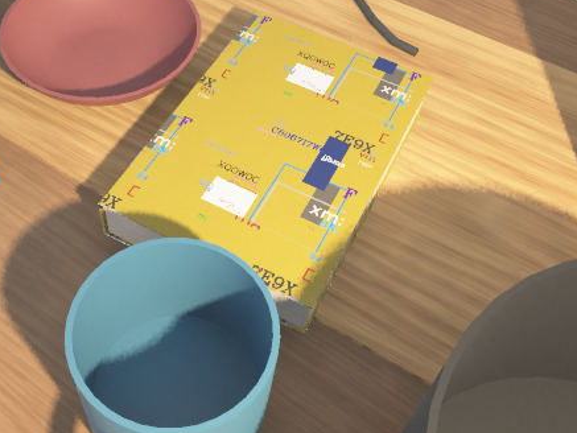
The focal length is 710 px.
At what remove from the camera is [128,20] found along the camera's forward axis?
1.641 feet

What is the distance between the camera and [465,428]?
359 millimetres

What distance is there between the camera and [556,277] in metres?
0.286

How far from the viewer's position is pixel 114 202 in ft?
1.247

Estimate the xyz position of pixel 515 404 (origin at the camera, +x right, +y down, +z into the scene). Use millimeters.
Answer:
(112, 93, 369)

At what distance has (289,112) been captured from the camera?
16.94 inches

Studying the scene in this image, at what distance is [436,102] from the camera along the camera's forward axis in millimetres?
491

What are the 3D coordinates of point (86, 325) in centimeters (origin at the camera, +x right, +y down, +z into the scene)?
(-9.2, 4.9, 31.6)

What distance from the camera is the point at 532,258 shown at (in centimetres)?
42.6

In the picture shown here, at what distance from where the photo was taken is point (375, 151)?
42.0 centimetres

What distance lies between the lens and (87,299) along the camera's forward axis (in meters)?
0.307
